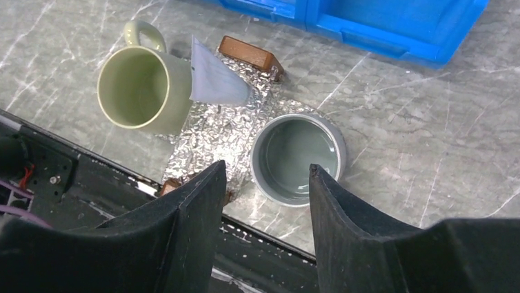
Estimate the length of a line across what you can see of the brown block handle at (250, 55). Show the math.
True size ≈ 8.5 cm
Edges: (221, 41), (284, 73)
Apparent size = √((284 - 221)² + (73 - 41)²) = 71 px
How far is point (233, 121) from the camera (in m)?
0.326
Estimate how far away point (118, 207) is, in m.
0.425
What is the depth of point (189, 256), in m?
0.089
